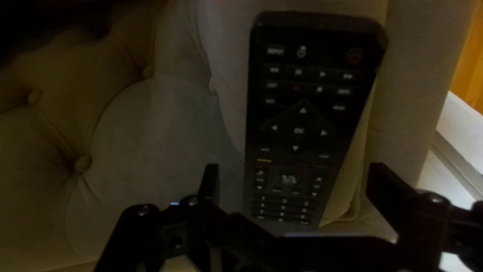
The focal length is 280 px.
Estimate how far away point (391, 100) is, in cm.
20.3
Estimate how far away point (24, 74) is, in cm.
36.2
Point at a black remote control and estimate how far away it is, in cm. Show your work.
Pixel: (302, 121)
Opposite edges: (246, 120), (357, 127)
Size in the image = sqrt((357 - 246)**2 + (127 - 120)**2) = 111 px
True size ~ 5.7 cm
Depth = focal length * true size / size in the image = 280 * 5.7 / 111 = 14.4 cm
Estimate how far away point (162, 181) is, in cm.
23.8
